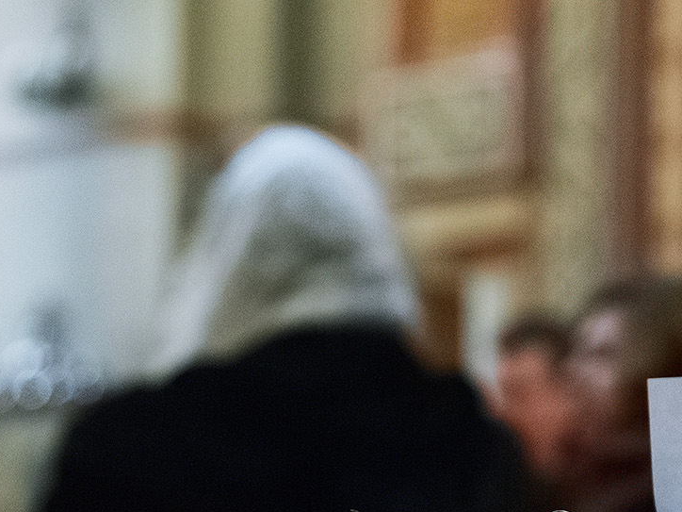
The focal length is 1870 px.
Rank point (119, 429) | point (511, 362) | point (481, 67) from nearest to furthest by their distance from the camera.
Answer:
point (119, 429), point (511, 362), point (481, 67)

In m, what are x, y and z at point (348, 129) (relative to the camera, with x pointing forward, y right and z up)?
(7.45, 0.03, 0.50)

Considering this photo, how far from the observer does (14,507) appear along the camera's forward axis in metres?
7.84

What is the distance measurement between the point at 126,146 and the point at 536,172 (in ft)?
6.03

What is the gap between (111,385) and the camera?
7.37 metres

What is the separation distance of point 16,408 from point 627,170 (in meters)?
2.77

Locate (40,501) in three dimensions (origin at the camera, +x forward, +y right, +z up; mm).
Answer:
(2335, -377, -307)

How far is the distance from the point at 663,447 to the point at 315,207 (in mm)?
1393

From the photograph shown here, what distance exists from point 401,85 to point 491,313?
911 mm

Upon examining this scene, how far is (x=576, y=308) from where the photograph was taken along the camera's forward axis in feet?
20.9

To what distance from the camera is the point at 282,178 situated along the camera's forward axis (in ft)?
7.86

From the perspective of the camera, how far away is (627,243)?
640cm

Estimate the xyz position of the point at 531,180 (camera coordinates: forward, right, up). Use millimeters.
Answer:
(6669, 678, 267)

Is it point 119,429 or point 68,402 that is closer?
point 119,429

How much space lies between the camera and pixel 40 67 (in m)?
7.77

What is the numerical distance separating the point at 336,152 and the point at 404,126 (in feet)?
14.7

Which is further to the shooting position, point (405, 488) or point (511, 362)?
point (511, 362)

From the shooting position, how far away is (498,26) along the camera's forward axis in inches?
267

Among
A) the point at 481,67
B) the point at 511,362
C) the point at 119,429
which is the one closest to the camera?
the point at 119,429

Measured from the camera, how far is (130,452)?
206 centimetres

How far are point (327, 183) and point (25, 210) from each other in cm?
568

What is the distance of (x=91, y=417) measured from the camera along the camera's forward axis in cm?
214

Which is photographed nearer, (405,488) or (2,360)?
(405,488)
